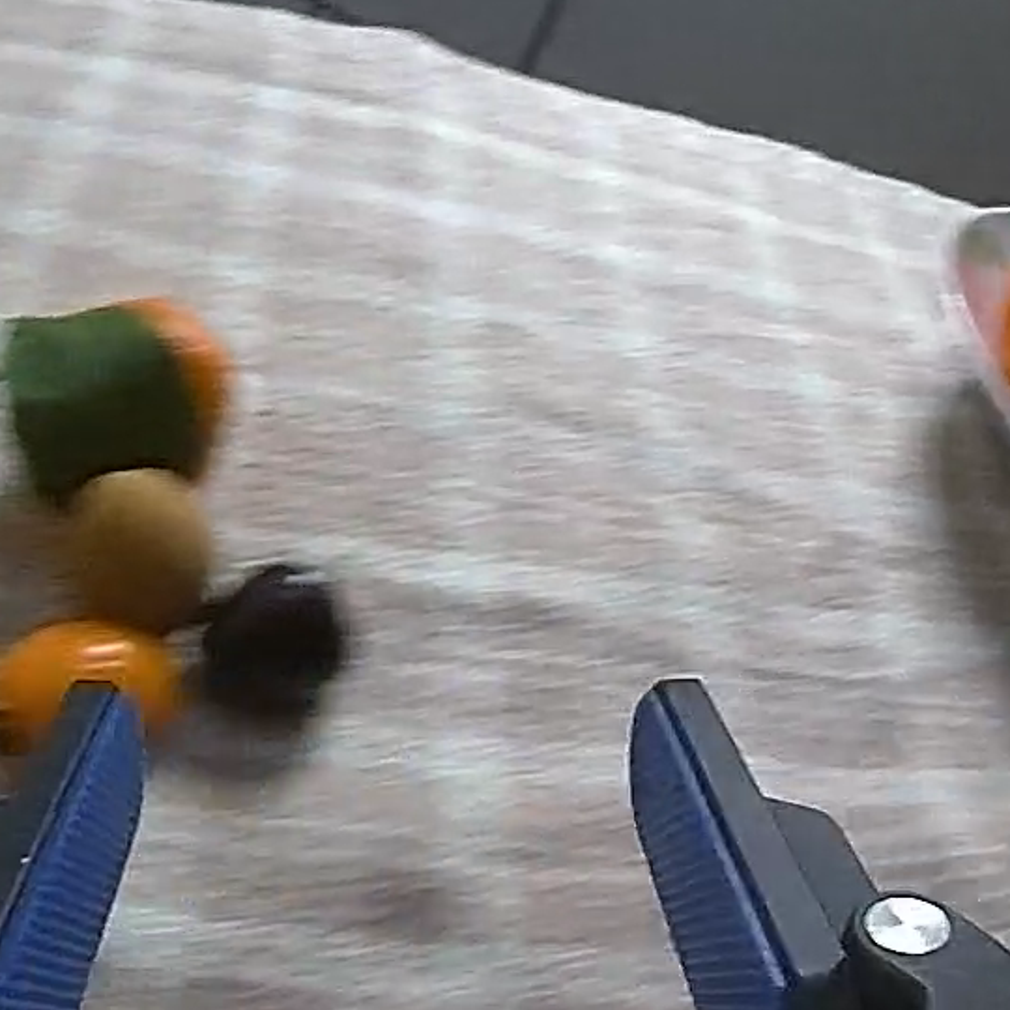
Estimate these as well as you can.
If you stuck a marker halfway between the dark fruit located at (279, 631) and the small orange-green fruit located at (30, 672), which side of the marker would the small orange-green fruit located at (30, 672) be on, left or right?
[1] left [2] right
1
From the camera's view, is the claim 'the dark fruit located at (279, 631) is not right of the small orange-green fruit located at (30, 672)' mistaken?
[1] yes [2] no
1
